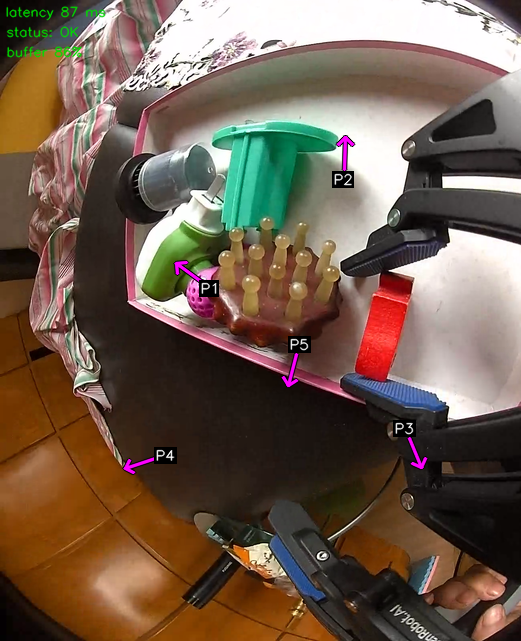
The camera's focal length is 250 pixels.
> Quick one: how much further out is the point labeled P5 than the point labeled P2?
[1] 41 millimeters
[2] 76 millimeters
2
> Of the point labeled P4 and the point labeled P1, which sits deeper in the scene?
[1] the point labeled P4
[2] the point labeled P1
1
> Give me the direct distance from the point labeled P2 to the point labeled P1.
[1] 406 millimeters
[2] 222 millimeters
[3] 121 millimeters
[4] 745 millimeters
3
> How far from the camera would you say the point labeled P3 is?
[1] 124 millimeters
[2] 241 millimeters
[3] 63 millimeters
3
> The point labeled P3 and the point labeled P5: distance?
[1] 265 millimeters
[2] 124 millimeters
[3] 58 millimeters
2
